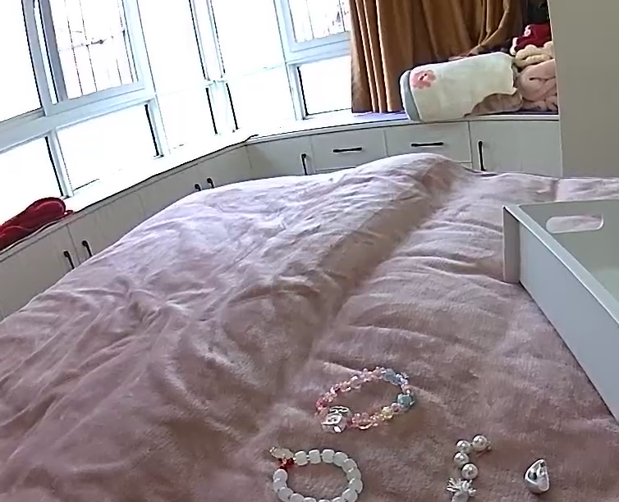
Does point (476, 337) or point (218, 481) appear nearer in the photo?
point (218, 481)

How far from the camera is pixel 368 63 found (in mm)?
2465

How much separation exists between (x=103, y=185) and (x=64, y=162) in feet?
1.118

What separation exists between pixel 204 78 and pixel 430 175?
253.2 cm

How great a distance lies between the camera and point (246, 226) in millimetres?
1037

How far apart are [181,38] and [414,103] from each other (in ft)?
5.728

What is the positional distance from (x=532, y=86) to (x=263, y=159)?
4.191ft

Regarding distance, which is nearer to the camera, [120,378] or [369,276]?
[120,378]

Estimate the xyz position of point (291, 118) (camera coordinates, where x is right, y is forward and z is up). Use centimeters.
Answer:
(-12.4, 298.7, 80.7)

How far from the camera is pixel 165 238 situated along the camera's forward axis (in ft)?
3.693

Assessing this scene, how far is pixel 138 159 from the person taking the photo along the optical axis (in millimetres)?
2707

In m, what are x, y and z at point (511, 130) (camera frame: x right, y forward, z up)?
(0.739, 1.790, 0.491)

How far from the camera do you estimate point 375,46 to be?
237.3 cm

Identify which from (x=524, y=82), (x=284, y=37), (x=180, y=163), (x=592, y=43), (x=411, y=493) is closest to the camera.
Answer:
(x=411, y=493)

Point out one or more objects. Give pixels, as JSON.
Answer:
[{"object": "white bead bracelet", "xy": [317, 481]}, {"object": "pastel bead bracelet", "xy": [366, 399]}]

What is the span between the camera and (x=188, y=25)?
117.05 inches

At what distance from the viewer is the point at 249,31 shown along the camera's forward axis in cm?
294.9

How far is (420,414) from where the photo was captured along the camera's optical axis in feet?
1.269
